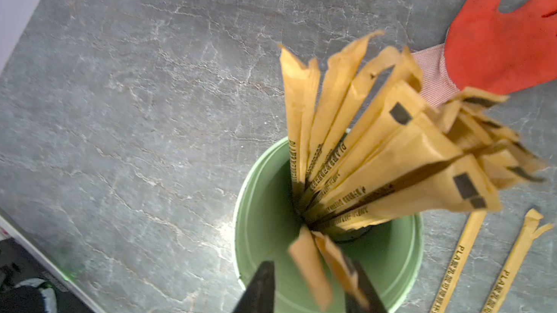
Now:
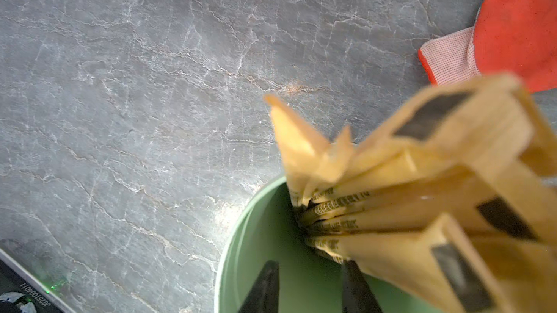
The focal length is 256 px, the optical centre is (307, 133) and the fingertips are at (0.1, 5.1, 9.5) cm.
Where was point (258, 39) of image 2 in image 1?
[265, 54]
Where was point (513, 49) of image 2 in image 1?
[477, 61]
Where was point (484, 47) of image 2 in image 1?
[453, 59]
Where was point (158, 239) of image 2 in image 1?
[171, 228]
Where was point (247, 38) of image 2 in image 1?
[256, 52]
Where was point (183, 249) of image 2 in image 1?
[193, 237]
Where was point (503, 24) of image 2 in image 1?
[468, 41]
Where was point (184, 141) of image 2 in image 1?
[199, 139]
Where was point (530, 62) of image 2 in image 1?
[491, 72]
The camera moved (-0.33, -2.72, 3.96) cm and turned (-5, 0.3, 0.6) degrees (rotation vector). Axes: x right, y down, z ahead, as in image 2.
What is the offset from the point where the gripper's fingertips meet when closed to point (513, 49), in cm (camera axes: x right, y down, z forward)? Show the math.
Same point in image 1: (477, 61)
Lens distortion: small
With the camera's turn undone = (477, 61) rotated by (5, -0.3, -0.6) degrees = (479, 35)
Disparity in x = 479 - 513 = -34 px
Pixels from centre = 479 - 307 = 172 px
Depth = (focal length * move right - pixels from centre * move ahead) / disparity = (256 * (-0.33) - 172 * 3.96) / (-34) = (-84.48 - 681.12) / (-34) = -765.6 / (-34) = 22.5 cm
Right of the camera ≈ 18.2 cm
Down from the camera ≈ -6.9 cm
Offset = (right, down, depth) - fingertips = (18.2, -6.9, 22.5) - (0.1, 5.1, 9.5) = (18.1, -12.0, 13.0) cm
Would the fingertips close on that exact spot? no
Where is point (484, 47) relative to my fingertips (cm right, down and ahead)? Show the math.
Same point in image 1: (453, 59)
Lens distortion: small
With the camera's turn undone = (453, 59) rotated by (5, -0.3, -0.6) degrees = (455, 33)
Disparity in x = 455 - 484 = -29 px
Pixels from centre = 455 - 307 = 148 px
Depth = (focal length * move right - pixels from centre * move ahead) / disparity = (256 * (-0.33) - 148 * 3.96) / (-29) = (-84.48 - 586.08) / (-29) = -670.56 / (-29) = 23.1 cm
Right of the camera ≈ 16.0 cm
Down from the camera ≈ -7.2 cm
Offset = (right, down, depth) - fingertips = (16.0, -7.2, 23.1) - (0.1, 5.1, 9.5) = (15.9, -12.3, 13.6) cm
Would the fingertips close on that exact spot? no
